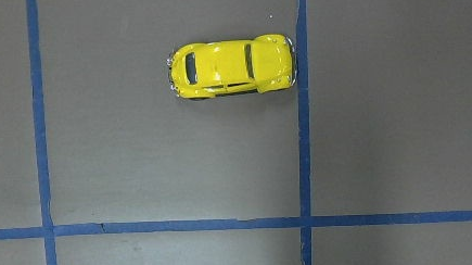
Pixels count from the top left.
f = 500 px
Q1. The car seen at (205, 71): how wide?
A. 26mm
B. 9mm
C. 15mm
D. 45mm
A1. D

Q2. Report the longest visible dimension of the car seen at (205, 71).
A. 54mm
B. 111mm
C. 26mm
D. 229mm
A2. B

